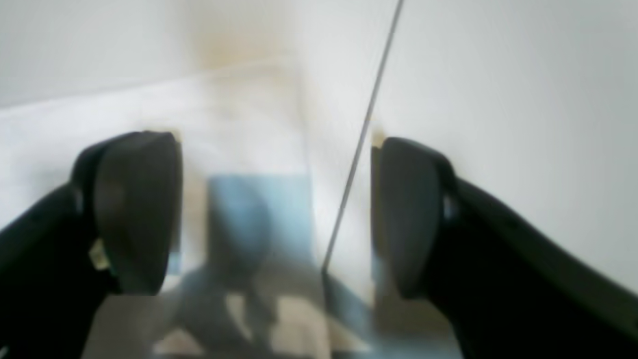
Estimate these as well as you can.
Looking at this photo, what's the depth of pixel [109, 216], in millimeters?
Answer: 71
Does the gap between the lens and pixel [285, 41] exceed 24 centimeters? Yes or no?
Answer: no
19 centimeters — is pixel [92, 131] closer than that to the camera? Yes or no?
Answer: yes
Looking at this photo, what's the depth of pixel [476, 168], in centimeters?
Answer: 13.0
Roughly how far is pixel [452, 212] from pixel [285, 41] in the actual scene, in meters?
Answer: 0.077
